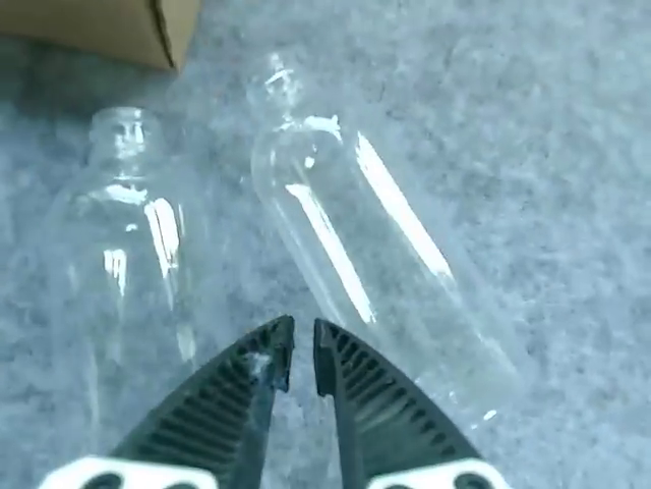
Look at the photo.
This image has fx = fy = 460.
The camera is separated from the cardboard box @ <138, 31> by 13.6 cm.
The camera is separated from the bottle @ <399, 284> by 14.8 cm.
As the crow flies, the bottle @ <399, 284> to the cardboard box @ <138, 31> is 11.0 cm.
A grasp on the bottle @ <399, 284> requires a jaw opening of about 4.3 cm.
